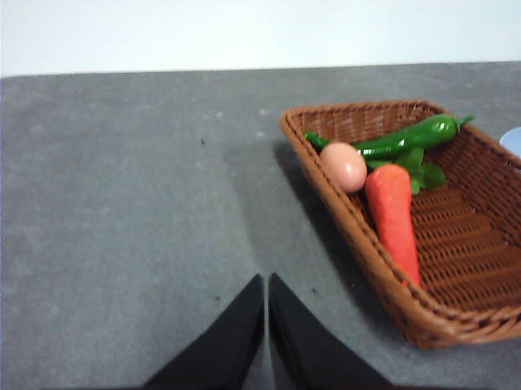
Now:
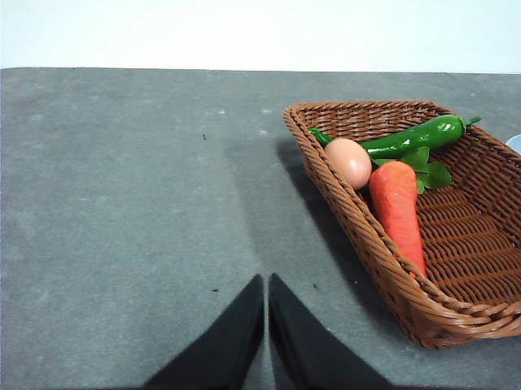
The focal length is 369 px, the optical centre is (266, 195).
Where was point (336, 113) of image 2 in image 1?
[331, 115]
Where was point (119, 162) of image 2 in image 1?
[120, 172]
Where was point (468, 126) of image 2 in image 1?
[462, 125]
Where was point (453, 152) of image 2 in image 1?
[448, 150]
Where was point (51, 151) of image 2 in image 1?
[54, 163]
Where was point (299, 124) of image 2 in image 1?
[294, 130]
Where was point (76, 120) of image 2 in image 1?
[76, 129]
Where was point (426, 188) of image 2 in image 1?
[421, 189]
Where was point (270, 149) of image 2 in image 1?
[268, 151]
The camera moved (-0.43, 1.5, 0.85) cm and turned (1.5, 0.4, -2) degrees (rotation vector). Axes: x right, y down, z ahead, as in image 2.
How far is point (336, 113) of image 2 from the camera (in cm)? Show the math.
Match in image 1: (331, 115)
Lens distortion: small
With the camera's turn undone = (331, 115) rotated by (-1.5, -0.4, 2) degrees = (331, 127)
Parallax in y = 127 − 113 = 14 px
Pixels from centre = 127 − 195 = -68 px
Depth = (focal length × move down − pixels from centre × move ahead) / parallax = (369 × 1.5 − (-68) × 0.85) / 14 = (553.5 − (-57.8)) / 14 = 611.3 / 14 = 43.7 cm
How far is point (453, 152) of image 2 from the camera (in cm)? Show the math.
Match in image 1: (448, 150)
Lens distortion: small
With the camera's turn undone = (448, 150) rotated by (-1.5, -0.4, 2) degrees = (446, 166)
Parallax in y = 166 − 152 = 14 px
Pixels from centre = 166 − 195 = -29 px
Depth = (focal length × move down − pixels from centre × move ahead) / parallax = (369 × 1.5 − (-29) × 0.85) / 14 = (553.5 − (-24.65)) / 14 = 578.15 / 14 = 41.3 cm
